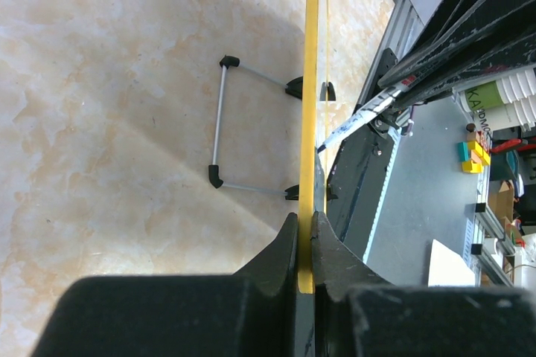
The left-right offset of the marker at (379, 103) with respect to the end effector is 4.5 centimeters right.
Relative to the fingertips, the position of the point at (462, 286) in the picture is lower.
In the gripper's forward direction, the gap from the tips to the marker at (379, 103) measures 8.3 centimeters.
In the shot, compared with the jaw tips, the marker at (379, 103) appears higher.
